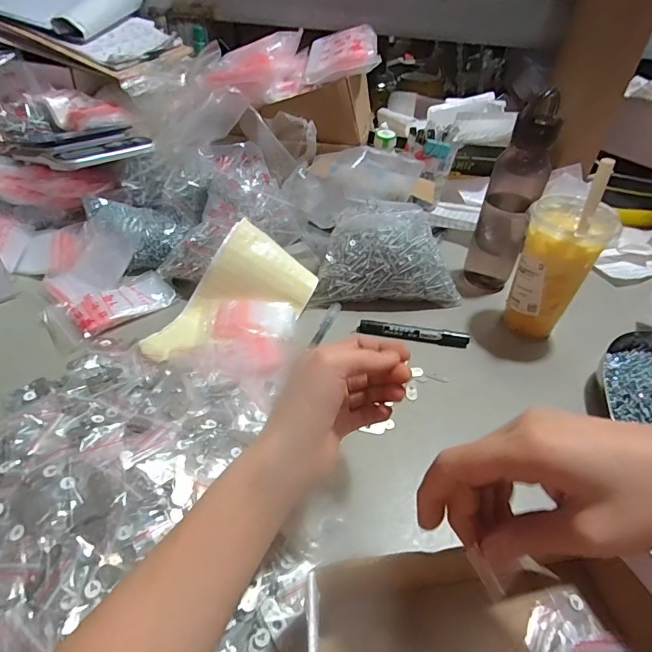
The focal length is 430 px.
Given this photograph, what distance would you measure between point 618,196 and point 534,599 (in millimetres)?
769

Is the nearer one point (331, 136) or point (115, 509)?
point (115, 509)

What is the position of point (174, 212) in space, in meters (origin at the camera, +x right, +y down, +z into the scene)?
(-0.219, -0.164, 0.629)

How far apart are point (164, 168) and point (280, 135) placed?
0.186m

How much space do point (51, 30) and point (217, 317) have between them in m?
0.544

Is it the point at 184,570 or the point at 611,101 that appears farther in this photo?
the point at 611,101

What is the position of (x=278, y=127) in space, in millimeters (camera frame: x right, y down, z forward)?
(-73, -309, 677)

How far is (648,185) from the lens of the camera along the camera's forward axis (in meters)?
0.774

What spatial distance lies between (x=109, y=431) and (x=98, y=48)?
654 millimetres

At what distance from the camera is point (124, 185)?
61.6 centimetres

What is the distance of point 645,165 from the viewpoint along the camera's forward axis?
79.6 cm

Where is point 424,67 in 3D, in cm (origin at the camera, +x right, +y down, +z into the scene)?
(23.3, -61.1, 102.5)

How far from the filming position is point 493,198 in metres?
0.566

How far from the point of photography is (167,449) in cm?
35.5

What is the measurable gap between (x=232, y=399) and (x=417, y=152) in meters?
0.553

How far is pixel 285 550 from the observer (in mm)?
326

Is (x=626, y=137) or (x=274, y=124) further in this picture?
(x=626, y=137)

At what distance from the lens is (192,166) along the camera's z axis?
2.095 ft

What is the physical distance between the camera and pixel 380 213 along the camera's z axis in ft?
1.943

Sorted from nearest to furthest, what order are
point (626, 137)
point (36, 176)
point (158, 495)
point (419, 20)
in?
point (158, 495) < point (36, 176) < point (626, 137) < point (419, 20)

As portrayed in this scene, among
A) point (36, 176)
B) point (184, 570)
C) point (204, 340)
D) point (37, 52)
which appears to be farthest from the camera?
point (37, 52)

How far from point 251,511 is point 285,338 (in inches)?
10.36

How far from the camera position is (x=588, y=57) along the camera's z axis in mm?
728
